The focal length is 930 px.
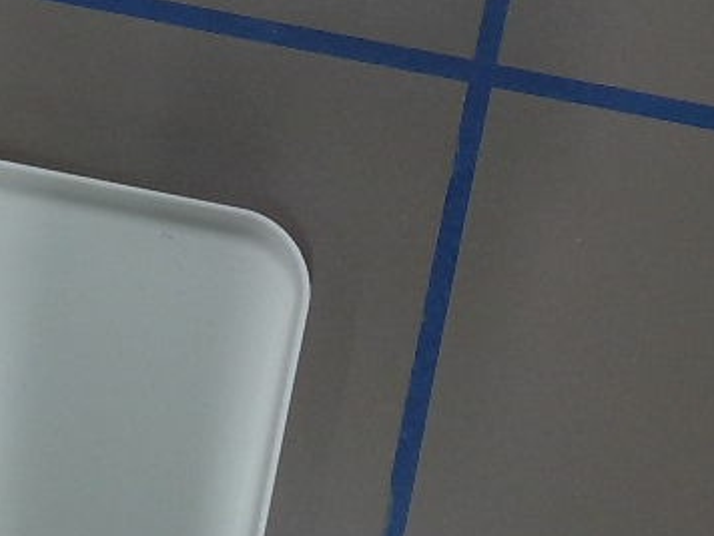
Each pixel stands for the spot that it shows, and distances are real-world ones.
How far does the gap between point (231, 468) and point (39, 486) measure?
8.4cm

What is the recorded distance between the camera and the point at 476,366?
412mm

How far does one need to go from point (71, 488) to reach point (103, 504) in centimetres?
1.6

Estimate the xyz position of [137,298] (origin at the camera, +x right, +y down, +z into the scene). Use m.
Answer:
(-0.096, 0.013, 0.399)

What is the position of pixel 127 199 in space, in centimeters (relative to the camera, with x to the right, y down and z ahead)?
(-10.1, -3.0, 39.7)

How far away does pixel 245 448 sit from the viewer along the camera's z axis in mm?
402

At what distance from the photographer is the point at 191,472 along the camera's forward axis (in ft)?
1.314

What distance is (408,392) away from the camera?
0.410 metres

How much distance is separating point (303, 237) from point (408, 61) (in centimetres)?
9.1

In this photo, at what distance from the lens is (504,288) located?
1.355ft

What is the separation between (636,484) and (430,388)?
9.6 centimetres

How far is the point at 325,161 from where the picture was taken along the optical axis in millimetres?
408

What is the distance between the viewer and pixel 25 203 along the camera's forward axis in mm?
395

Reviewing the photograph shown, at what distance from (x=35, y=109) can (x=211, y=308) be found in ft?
0.391

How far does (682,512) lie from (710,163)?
150 mm

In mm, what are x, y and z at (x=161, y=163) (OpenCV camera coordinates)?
(-87, -46, 402)

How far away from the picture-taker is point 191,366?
1.315 feet

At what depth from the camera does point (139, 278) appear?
1.310ft
